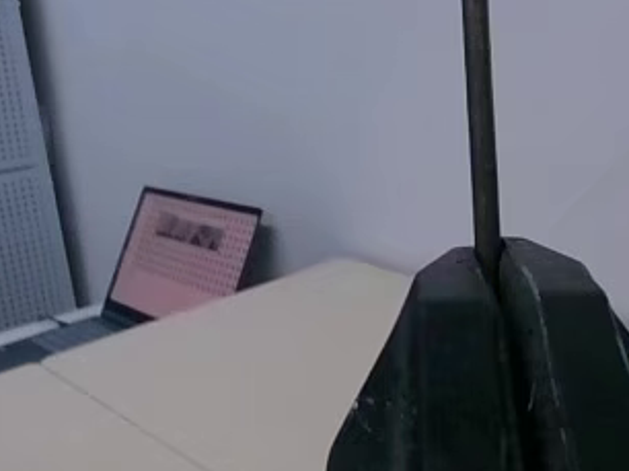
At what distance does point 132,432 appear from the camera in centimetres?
65.0

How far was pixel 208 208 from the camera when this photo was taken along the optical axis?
48.17 inches

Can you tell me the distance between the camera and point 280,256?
113.6 centimetres

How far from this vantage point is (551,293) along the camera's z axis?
0.249 ft

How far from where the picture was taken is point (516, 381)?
0.239ft

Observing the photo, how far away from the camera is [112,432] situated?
2.151 ft

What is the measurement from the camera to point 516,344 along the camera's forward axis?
76 millimetres

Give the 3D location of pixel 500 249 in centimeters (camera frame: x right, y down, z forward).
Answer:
(2.2, 0.2, 9.2)

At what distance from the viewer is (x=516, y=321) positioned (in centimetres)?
7.9

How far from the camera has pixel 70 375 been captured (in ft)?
2.558
